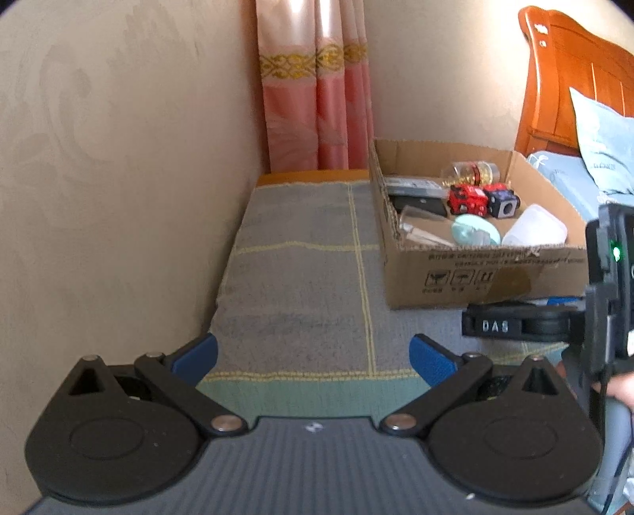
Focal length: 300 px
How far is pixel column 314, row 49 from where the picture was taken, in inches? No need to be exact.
About 16 inches.
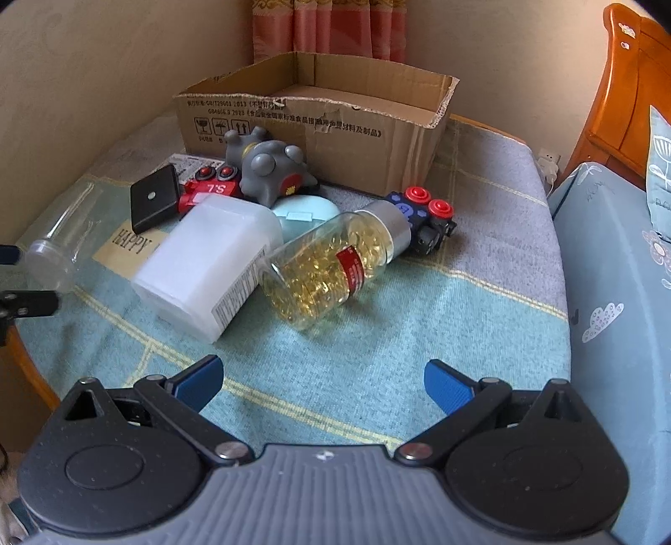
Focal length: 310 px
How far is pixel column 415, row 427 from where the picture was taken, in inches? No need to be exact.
About 6 inches.
